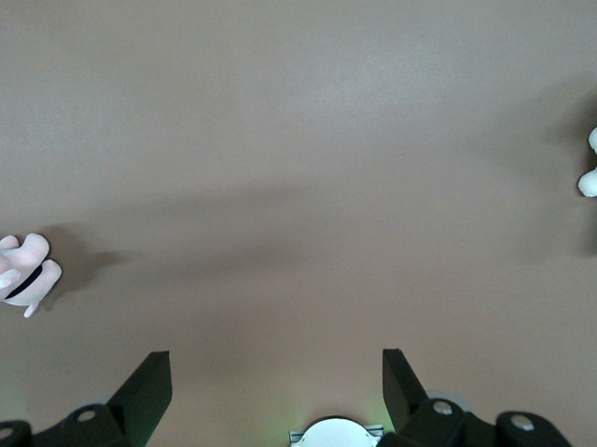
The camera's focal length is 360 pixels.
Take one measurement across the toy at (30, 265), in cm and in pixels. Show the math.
Actual size ≈ 14.8 cm
Edge pixels: (30, 234), (30, 316)
Size in pixels = 316 − 234 = 82 px
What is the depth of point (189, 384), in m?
0.691
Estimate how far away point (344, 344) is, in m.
0.658
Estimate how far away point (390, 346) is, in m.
0.657
